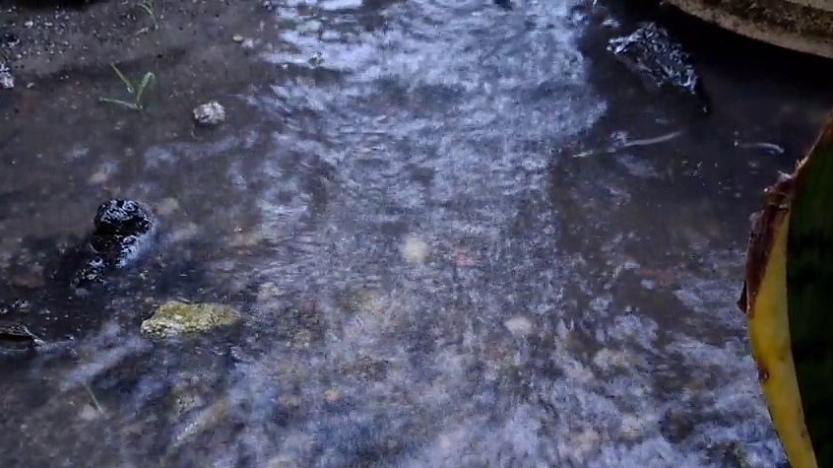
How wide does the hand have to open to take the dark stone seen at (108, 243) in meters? 0.029 m
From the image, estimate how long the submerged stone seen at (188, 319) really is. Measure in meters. 0.045 m
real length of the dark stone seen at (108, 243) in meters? 0.054 m
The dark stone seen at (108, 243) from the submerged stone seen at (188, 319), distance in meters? 0.065 m
